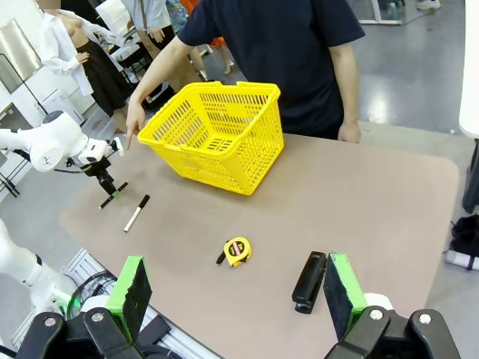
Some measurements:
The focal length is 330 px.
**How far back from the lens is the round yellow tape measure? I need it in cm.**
70.4 cm.

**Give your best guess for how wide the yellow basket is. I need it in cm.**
38.9 cm.

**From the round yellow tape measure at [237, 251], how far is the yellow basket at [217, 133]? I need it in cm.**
46.1 cm.

